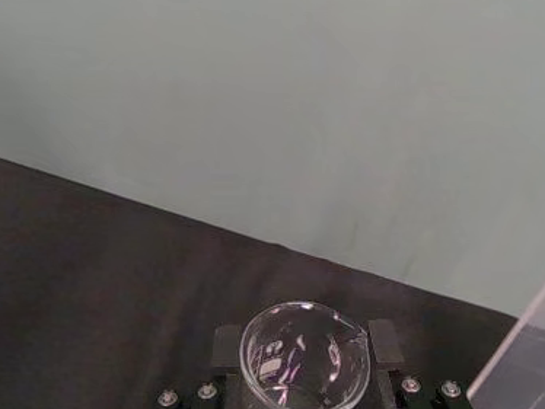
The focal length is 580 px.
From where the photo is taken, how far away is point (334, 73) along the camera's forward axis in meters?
0.641

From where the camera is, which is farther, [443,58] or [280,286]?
[443,58]

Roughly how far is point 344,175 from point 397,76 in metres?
0.162

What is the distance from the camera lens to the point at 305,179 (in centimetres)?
76.1

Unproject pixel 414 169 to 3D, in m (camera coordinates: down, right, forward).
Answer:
(-0.044, 0.176, 0.706)

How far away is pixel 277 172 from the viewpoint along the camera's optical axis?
2.496 feet

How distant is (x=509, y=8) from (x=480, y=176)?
0.216m

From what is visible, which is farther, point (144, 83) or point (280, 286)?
point (144, 83)

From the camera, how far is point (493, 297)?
0.821 m

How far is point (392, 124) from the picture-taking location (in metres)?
0.668

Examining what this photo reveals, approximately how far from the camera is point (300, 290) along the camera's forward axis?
11.34 inches

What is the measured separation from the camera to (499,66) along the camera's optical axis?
585 mm

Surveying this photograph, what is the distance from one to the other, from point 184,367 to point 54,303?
0.209 ft

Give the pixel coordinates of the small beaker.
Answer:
(305, 377)

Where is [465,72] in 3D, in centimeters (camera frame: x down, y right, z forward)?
(-14.2, 20.7, 60.0)

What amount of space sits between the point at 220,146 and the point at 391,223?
0.251m

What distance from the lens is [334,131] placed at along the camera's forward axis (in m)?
0.695

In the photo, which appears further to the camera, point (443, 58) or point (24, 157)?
point (24, 157)
